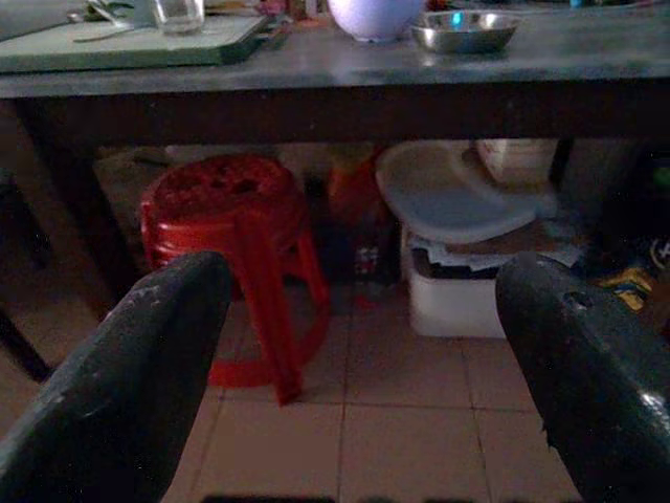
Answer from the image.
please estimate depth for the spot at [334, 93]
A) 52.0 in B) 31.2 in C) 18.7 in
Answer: C) 18.7 in
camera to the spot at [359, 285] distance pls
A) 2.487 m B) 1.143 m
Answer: B) 1.143 m
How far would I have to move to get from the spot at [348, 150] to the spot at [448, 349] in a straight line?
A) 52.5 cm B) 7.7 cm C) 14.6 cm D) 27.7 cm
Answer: A) 52.5 cm
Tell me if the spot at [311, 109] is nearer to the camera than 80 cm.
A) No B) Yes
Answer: B) Yes
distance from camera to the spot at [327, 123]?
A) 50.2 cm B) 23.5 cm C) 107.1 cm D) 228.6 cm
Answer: A) 50.2 cm
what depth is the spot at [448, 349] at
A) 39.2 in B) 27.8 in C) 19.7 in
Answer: A) 39.2 in
